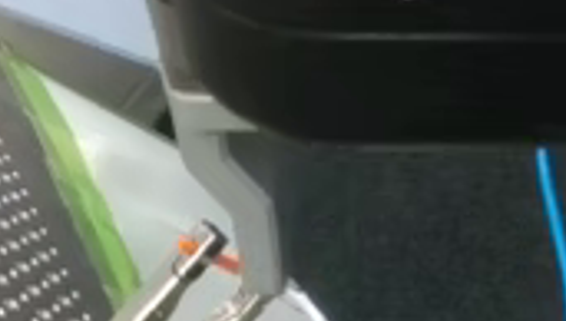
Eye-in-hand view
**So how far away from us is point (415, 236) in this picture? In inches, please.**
around 36.5in

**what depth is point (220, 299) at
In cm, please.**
around 74.7cm

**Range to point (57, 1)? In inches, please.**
around 36.1in

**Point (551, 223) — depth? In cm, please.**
around 85.0cm

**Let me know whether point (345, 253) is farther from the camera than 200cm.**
no

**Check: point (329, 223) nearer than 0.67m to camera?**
no

